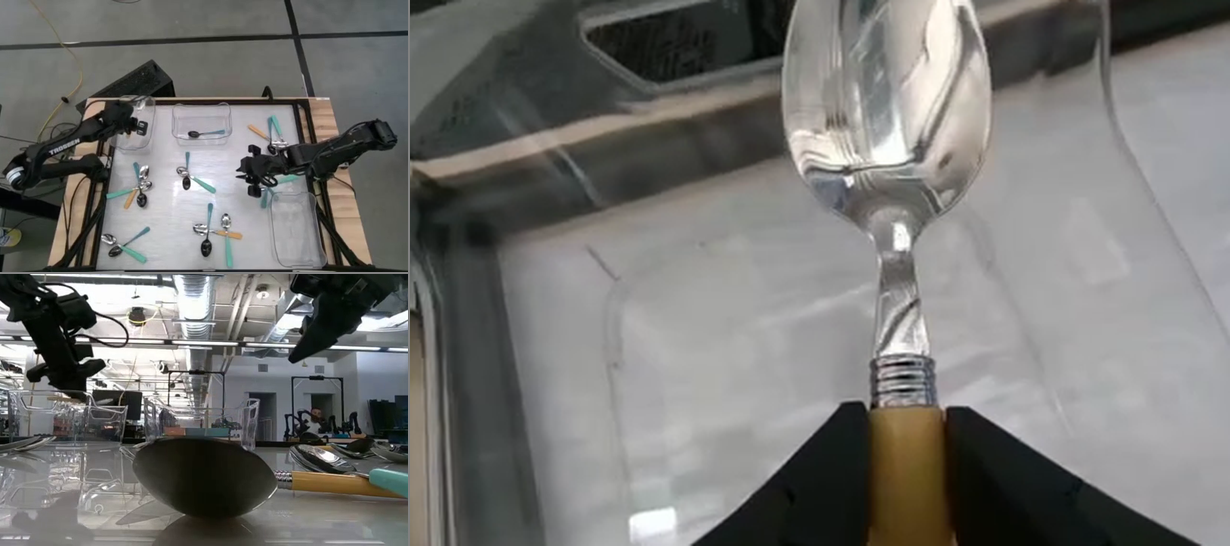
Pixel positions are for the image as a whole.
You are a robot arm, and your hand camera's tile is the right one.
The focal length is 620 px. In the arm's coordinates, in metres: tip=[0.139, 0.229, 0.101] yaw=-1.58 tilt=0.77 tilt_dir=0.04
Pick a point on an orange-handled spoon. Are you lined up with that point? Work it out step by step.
Orange-handled spoon: pixel (886, 90)
Going straight down, the gripper lands at: (907, 435)
Gap right in the image: about -0.003 m
Gap up in the image: about 0.058 m
Image right, in the arm's axes = (cos(yaw), sin(yaw)) = (cos(-1.58), sin(-1.58)) = (-0.009, -1.000)
Image up, in the arm's axes = (-sin(yaw), cos(yaw)) = (1.000, -0.009)
Move = gap right * image right + gap up * image up = -0.003 * (-0.009, -1.000) + 0.058 * (1.000, -0.009) = (0.058, 0.002) m
New position = tip + move = (0.139, 0.229) + (0.058, 0.002) = (0.197, 0.231) m
Length of the move = sqrt(0.058^2 + 0.002^2) = 0.058 m
Lined up (within 0.02 m)? 0.058 >= 0.02, so no
